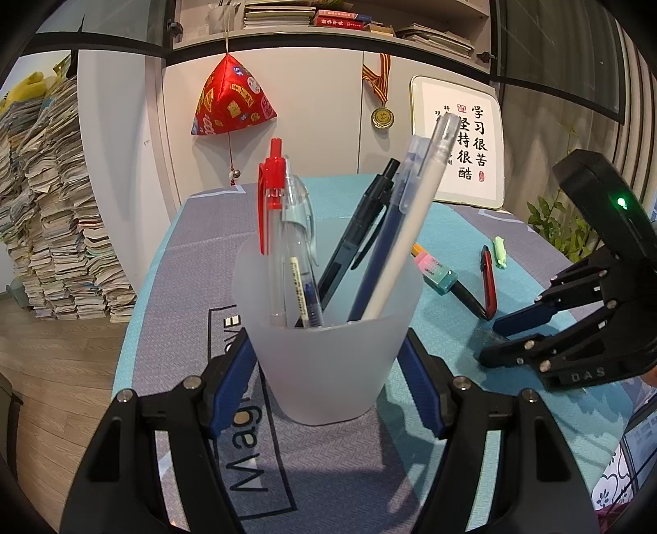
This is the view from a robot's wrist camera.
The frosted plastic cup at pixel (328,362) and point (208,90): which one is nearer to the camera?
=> In the comparison between the frosted plastic cup at pixel (328,362) and point (208,90), the closer to the camera is the frosted plastic cup at pixel (328,362).
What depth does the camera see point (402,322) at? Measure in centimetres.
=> From where the picture was taken, point (402,322) is about 8.5 centimeters away.
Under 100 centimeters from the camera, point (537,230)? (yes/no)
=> yes
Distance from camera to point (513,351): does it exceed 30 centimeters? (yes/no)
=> no
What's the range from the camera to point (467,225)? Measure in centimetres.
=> Measured from the camera, point (467,225) is 33.2 centimeters away.
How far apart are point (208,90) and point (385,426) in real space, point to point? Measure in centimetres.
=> Point (208,90) and point (385,426) are 58.5 centimeters apart.
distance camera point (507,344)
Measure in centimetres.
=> The photo places point (507,344) at a depth of 13.7 centimeters.
